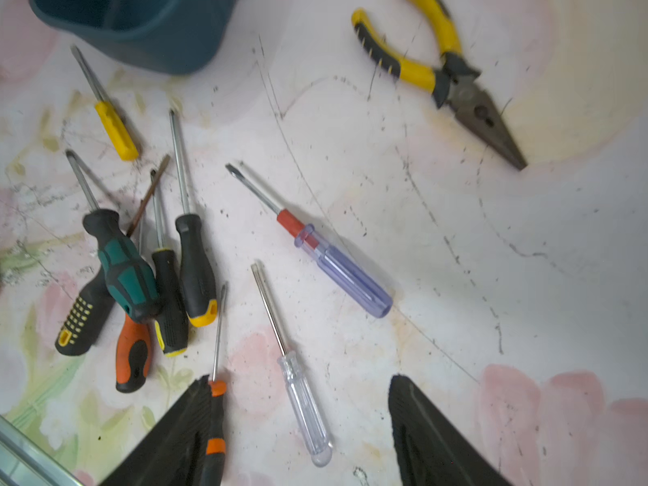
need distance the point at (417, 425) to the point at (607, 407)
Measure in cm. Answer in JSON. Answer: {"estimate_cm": 19.0}
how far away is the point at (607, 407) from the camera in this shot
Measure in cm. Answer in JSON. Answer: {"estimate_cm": 18.8}
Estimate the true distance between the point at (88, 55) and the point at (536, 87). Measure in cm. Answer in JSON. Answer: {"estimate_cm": 41.4}
